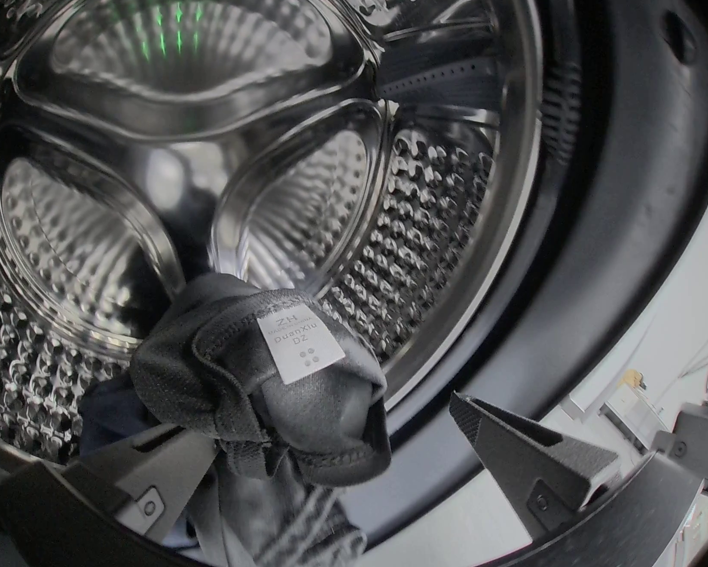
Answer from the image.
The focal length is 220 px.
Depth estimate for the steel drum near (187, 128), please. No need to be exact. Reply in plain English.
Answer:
The camera is 136 mm from the steel drum near (187, 128).
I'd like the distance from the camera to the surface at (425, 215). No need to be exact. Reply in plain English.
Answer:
Around 258 mm.
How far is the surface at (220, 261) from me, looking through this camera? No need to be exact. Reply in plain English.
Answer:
That's 213 mm.
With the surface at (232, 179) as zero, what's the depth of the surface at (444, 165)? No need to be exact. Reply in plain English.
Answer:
The surface at (444, 165) is 38 mm farther back.
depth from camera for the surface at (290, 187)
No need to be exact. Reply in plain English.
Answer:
I'd estimate 238 mm.
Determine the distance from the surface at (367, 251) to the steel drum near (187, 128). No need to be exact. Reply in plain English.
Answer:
It comes to 274 mm.
